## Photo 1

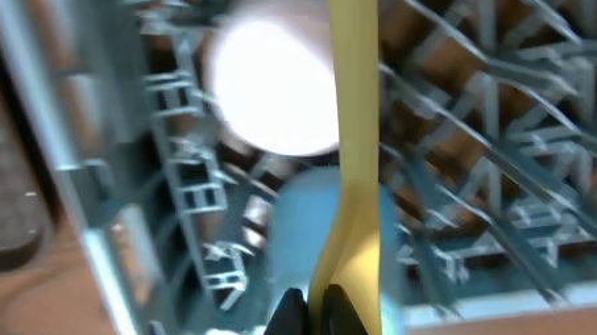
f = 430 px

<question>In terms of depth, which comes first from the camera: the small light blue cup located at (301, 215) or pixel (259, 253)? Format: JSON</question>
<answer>{"value": "small light blue cup located at (301, 215)"}</answer>
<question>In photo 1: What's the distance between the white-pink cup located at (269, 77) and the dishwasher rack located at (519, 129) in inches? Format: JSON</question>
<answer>{"value_in": 7.2}</answer>
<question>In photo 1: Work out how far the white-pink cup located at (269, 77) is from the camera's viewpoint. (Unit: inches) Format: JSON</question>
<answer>{"value_in": 5.7}</answer>
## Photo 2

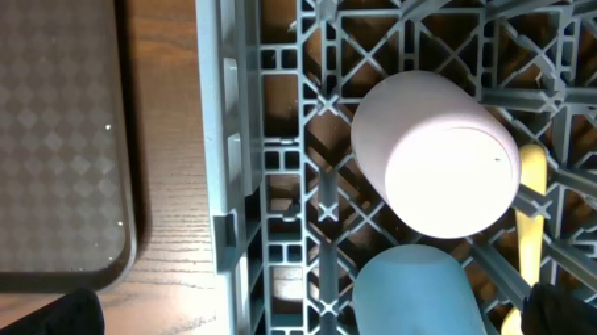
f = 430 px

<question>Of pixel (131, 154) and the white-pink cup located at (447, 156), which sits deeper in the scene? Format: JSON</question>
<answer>{"value": "pixel (131, 154)"}</answer>
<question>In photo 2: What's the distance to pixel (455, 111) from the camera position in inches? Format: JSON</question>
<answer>{"value_in": 6.8}</answer>
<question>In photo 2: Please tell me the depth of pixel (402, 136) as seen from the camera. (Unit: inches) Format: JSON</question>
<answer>{"value_in": 6.9}</answer>
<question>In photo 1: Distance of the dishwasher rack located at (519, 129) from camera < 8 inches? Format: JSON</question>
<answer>{"value": false}</answer>
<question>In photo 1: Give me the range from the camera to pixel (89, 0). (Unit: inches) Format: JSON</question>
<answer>{"value_in": 8.4}</answer>
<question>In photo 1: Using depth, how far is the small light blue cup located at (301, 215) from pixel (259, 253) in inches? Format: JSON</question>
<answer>{"value_in": 3.5}</answer>
